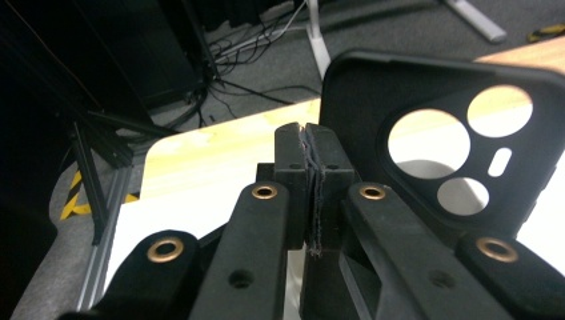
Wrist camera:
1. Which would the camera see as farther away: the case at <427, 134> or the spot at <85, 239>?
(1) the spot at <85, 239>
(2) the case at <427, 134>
1
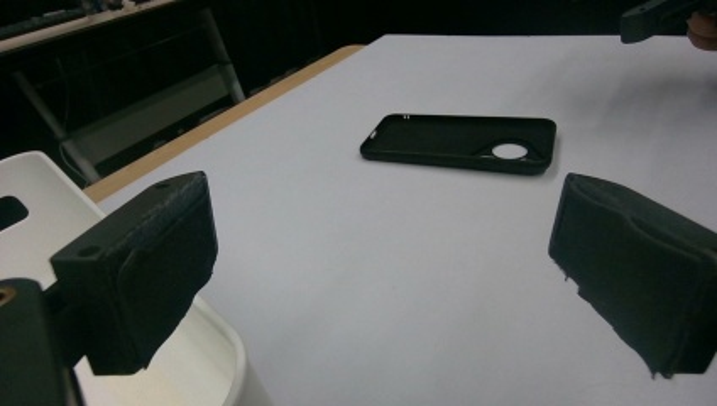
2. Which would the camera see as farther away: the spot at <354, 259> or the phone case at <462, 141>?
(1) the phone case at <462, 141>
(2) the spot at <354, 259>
1
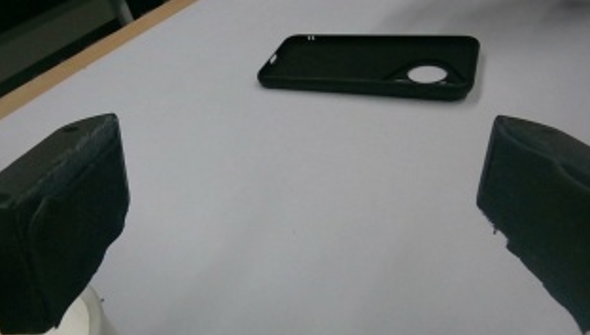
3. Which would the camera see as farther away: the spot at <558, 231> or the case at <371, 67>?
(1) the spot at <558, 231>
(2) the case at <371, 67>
2
